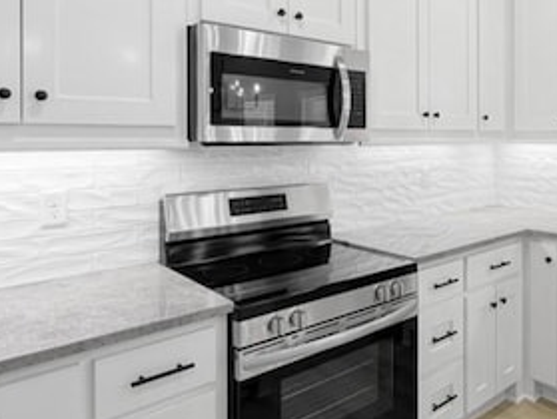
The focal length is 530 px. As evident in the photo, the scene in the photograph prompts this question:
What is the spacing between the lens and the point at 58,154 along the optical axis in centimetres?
205

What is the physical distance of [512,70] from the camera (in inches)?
119

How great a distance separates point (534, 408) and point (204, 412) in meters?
1.92

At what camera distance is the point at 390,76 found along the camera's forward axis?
8.11 ft

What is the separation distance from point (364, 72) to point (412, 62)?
16.6 inches

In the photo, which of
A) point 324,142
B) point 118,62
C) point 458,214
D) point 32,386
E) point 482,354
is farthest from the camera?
point 458,214

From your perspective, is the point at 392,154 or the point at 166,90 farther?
the point at 392,154

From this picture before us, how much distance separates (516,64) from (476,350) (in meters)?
1.70

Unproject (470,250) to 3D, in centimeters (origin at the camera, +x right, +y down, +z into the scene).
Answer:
(92, 19, 244)

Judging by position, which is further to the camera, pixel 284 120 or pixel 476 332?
pixel 476 332

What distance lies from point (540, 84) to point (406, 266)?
1.62 m

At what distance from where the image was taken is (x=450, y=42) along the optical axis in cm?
269

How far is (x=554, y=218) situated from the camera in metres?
2.99

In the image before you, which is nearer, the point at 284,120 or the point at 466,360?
the point at 284,120

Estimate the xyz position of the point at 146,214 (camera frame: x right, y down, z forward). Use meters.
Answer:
(-0.46, 0.00, 2.22)

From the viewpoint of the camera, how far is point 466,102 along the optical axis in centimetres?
281

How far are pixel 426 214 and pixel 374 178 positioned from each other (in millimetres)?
494

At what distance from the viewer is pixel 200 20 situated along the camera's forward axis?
190 cm

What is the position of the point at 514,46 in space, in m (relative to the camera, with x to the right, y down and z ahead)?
(1.46, -1.01, 2.98)

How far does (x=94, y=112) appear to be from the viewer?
1.79 metres

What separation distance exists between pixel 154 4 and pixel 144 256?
93 centimetres

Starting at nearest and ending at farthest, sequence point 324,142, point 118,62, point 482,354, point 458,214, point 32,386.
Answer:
point 32,386 < point 118,62 < point 324,142 < point 482,354 < point 458,214

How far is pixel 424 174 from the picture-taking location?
3.08 metres
